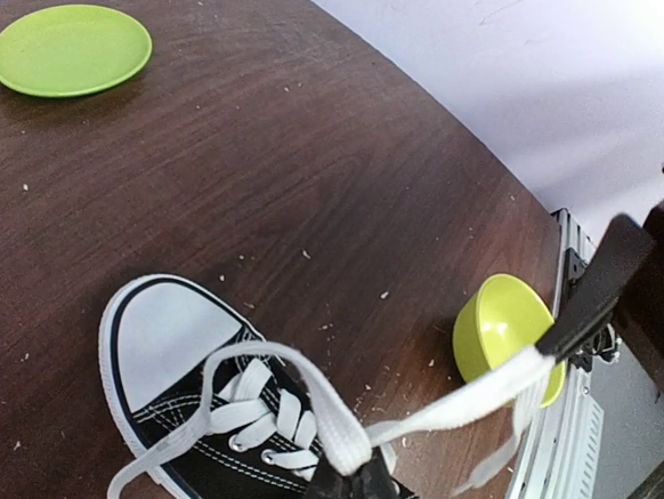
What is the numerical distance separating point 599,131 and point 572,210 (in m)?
0.153

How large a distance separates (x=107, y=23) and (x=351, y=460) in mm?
411

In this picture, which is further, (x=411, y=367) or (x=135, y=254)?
(x=411, y=367)

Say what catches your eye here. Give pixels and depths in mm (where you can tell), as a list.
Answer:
- toe cap (167,336): 165 mm
- laces (315,399)

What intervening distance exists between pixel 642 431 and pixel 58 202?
701 mm

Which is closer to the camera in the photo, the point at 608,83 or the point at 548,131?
the point at 608,83

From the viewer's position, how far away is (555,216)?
583mm

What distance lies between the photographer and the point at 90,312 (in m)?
0.187

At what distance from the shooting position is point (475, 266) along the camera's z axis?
0.368 m

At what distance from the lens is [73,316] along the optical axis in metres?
0.180

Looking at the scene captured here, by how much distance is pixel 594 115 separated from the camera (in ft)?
1.558

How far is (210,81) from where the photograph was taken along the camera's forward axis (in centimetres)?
32.8

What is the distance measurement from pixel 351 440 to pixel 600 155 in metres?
0.634

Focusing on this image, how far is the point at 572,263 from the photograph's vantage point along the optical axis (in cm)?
46.9

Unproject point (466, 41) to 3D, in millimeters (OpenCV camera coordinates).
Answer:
(207, -327, 518)

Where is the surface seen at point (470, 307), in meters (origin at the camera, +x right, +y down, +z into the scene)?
(0.102, 0.043, 0.269)

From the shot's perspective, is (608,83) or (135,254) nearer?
(135,254)

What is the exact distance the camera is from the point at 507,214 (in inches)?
18.03
